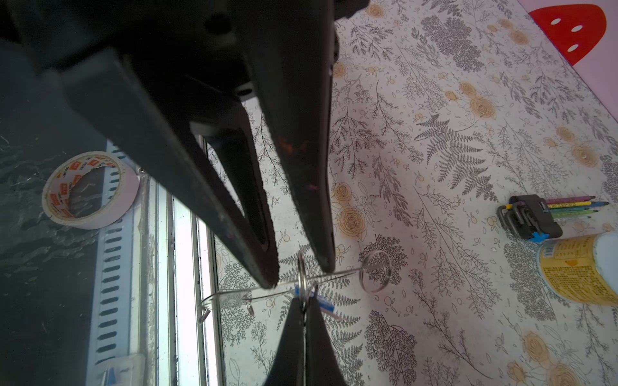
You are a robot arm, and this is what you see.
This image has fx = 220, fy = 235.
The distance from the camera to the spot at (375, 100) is 0.37 m.
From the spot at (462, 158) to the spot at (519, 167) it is 0.09 m.
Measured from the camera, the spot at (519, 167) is 0.34 m away.
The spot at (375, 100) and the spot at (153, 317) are 0.42 m apart.
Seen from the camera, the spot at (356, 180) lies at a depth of 0.32 m.
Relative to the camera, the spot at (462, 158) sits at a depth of 0.34 m.
